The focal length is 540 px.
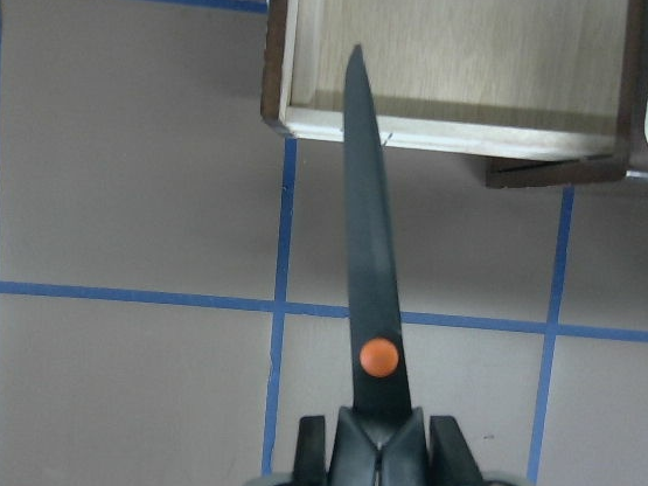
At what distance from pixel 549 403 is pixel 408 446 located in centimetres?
38.9

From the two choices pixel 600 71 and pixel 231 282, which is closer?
pixel 600 71

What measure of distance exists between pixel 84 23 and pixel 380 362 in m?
0.409

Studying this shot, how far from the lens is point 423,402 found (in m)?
0.471

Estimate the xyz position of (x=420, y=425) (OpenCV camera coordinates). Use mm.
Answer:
(26, 49, 143)

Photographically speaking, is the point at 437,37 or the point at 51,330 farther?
the point at 51,330

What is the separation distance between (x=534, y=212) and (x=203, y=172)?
0.918 feet

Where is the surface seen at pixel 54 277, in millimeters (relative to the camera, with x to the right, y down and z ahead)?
(-223, 29, 452)

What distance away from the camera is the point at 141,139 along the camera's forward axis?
443 millimetres

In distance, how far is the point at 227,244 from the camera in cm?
45.3

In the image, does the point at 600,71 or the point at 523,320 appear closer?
the point at 600,71

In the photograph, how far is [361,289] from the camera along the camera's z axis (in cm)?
14.6

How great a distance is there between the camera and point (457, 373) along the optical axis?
46.9 centimetres

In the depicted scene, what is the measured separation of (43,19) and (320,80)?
0.254m

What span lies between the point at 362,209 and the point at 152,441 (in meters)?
0.398

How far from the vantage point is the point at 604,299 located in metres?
0.467

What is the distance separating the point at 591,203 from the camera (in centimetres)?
45.8

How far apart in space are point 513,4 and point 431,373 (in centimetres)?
29.6

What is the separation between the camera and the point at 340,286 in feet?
1.506

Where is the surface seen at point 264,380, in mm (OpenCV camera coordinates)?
(-51, 118, 465)

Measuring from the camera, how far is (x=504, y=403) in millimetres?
473
